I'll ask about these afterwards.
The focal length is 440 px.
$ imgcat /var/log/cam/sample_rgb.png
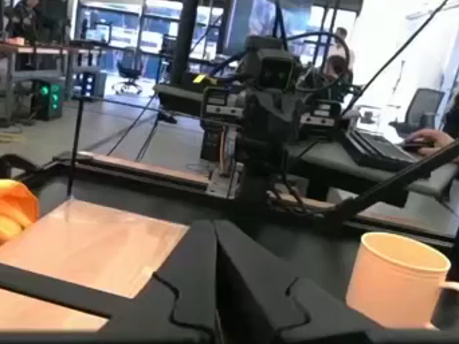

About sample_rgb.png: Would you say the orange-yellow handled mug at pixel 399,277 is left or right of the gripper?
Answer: Right
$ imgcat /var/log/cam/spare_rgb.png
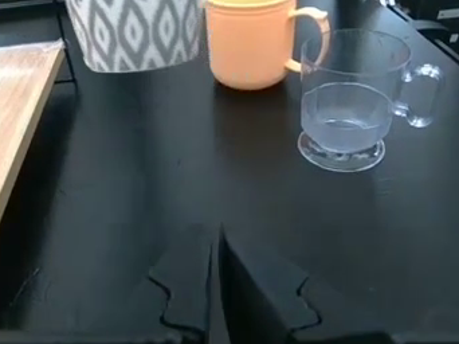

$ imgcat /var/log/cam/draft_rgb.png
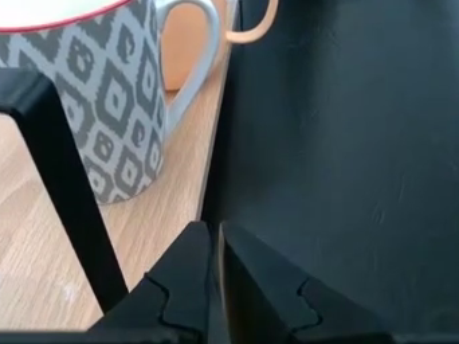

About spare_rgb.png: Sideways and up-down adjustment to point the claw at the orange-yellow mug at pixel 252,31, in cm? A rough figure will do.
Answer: 5 centimeters to the right, then 4 centimeters up
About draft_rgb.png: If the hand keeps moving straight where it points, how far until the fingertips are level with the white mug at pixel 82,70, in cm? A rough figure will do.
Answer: Roughly 7 centimeters
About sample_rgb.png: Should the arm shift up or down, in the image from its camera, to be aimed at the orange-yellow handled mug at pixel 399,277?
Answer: Down
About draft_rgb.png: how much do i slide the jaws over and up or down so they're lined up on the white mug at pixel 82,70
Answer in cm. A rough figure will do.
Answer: 5 centimeters to the left, then 3 centimeters up
